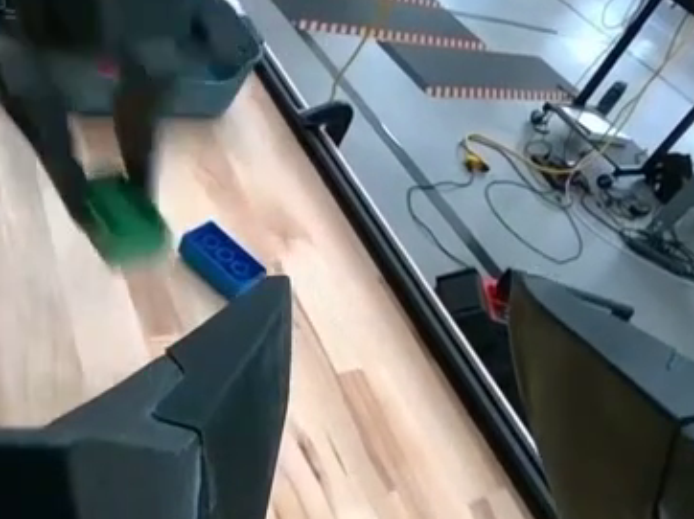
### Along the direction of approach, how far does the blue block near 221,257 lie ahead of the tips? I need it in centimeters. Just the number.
33.8

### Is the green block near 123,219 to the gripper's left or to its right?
left

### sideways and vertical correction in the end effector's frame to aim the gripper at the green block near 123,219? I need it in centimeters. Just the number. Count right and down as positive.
-12.2, 6.8

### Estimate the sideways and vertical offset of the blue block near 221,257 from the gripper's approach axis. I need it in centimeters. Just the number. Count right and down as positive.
-9.9, 15.5

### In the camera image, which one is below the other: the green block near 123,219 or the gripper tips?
the gripper tips

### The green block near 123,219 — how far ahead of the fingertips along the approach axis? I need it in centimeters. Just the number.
20.4

